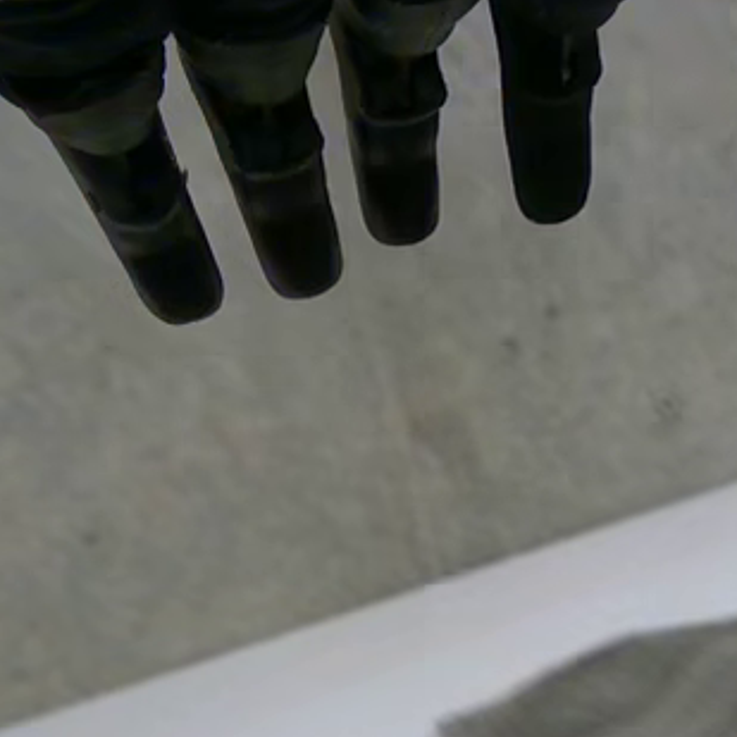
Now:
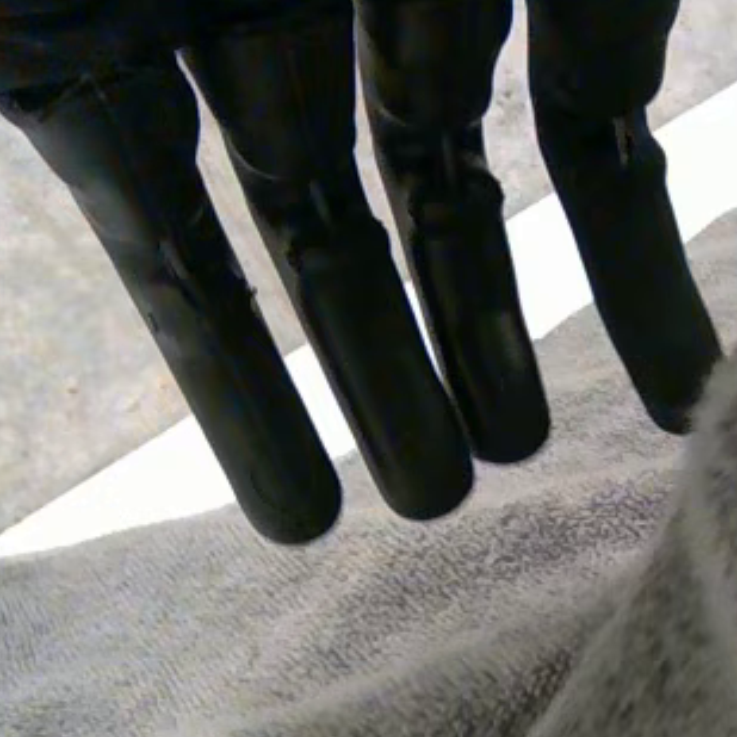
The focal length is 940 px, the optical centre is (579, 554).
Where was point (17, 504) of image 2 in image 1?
[116, 675]
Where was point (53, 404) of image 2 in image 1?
[178, 593]
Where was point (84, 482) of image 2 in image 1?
[180, 670]
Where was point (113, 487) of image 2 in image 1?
[199, 684]
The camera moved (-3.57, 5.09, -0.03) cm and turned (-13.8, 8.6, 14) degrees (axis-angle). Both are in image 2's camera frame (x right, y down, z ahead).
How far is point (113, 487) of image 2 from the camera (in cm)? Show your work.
Same point in image 1: (199, 684)
Lens distortion: small
Without the rotation = (199, 684) rotated by (13.8, -8.6, -14) degrees = (50, 571)
Shift in y = 571 − 487 = 84 px
Pixels from centre = 571 − 554 = 17 px
Depth = (focal length × move down − pixels from centre × move ahead) ÷ shift = (940 × 5.09 − 17 × (-0.03)) ÷ 84 = (4784.6 − (-0.51)) ÷ 84 = 4785.11 ÷ 84 = 57.0 cm
